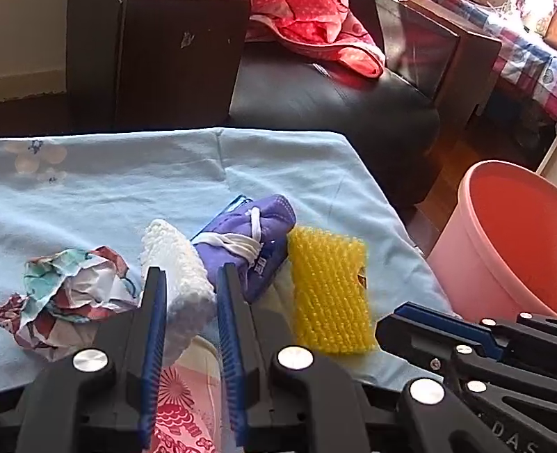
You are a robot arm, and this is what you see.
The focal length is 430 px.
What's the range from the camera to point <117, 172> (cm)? Maybe 30.2 cm.
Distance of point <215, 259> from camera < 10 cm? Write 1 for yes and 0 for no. 0
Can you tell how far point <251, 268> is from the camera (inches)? 9.7 in, roughly.
